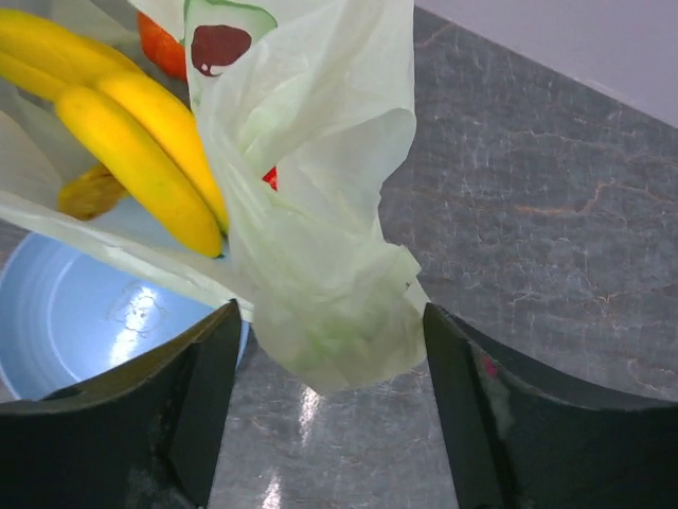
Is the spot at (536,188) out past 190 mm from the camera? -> Yes.
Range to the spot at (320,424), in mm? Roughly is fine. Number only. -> 372
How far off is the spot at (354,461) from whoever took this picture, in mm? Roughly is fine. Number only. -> 372
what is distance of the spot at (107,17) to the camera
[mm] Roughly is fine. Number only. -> 389
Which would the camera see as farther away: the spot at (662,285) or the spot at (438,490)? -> spot at (662,285)
